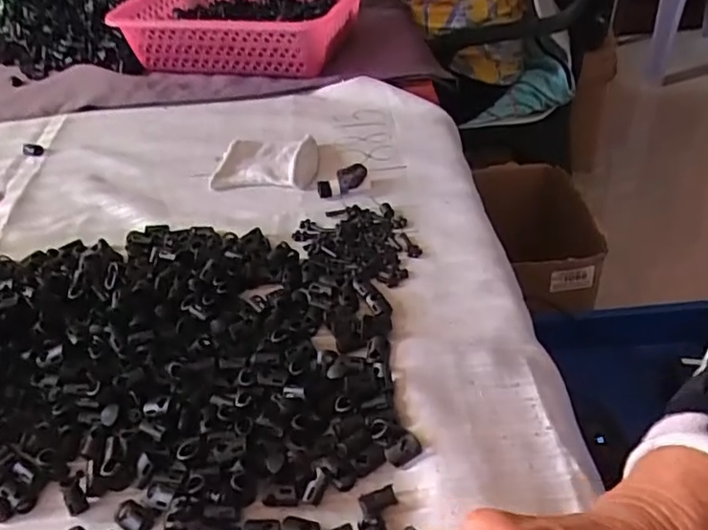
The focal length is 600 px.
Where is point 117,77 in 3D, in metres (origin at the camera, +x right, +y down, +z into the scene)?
(-0.281, -0.223, 0.714)

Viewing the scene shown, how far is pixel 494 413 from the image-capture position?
35.7 centimetres

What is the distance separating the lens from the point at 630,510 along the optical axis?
9.50 inches

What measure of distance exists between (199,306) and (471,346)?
189 mm

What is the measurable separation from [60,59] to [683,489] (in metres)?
0.83

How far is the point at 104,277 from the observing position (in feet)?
1.45

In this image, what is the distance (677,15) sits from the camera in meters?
1.20

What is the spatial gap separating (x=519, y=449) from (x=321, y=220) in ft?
0.81

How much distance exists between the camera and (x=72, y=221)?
0.54 meters

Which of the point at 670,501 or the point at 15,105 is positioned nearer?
the point at 670,501

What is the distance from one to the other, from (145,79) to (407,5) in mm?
319

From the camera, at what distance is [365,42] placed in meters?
0.65

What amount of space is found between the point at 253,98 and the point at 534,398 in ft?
1.52

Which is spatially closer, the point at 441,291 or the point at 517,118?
the point at 441,291

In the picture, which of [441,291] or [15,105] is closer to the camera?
[441,291]

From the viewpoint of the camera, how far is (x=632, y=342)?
27.49 inches

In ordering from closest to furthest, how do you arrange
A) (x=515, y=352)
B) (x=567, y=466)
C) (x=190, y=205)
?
(x=567, y=466) → (x=515, y=352) → (x=190, y=205)

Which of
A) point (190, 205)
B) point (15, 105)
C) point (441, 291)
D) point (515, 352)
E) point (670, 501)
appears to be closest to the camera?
point (670, 501)

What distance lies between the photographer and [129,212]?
21.09 inches

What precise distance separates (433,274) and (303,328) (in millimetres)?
106

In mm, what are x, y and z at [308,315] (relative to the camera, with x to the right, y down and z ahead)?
(-32, 35, 416)

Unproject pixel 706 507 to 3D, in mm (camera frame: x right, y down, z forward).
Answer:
(136, 93, 230)

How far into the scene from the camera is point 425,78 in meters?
0.61
